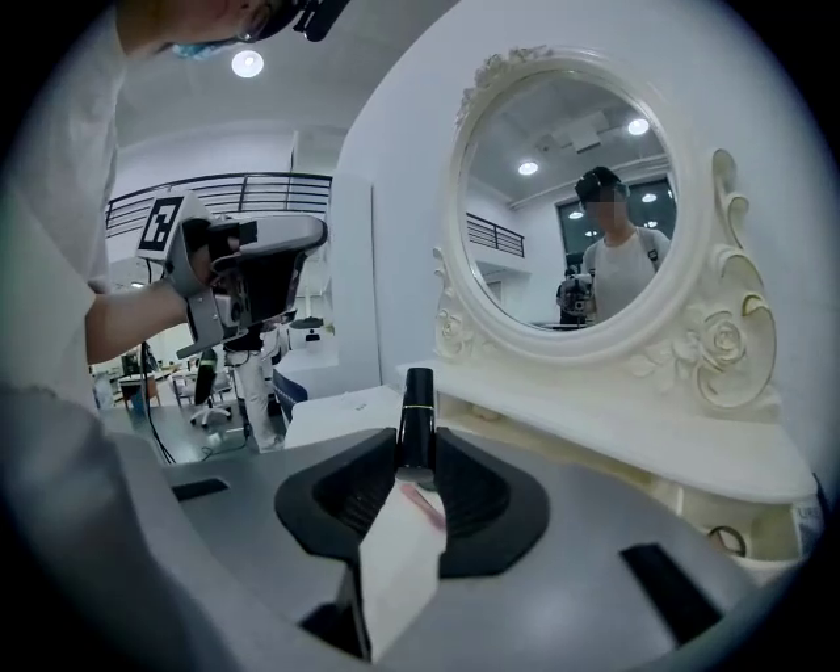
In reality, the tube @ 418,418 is 2.0 centimetres wide.
